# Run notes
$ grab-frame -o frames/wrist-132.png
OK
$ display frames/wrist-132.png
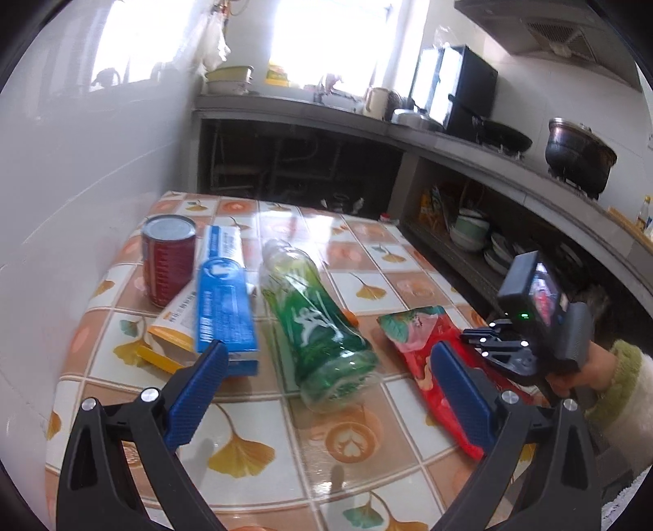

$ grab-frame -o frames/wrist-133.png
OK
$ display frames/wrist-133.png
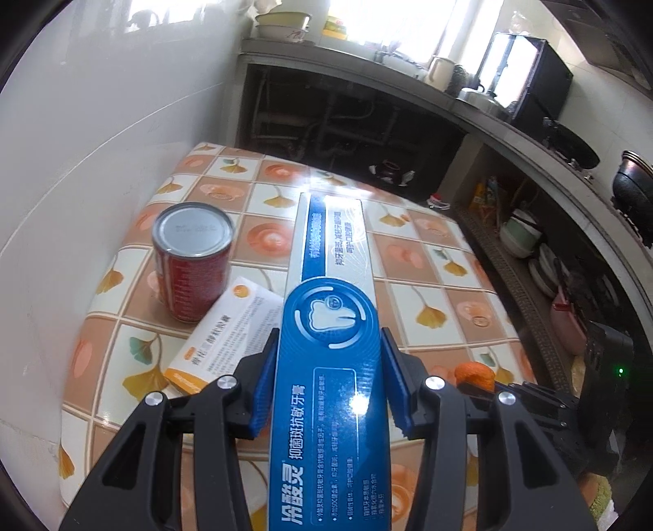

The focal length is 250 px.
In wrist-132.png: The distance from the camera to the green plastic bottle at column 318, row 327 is 21 cm.
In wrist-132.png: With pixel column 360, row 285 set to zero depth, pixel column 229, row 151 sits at 92 cm.
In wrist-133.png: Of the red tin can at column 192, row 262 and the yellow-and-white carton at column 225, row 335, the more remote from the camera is the yellow-and-white carton.
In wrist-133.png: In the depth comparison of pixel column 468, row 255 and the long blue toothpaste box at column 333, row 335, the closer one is the long blue toothpaste box at column 333, row 335.
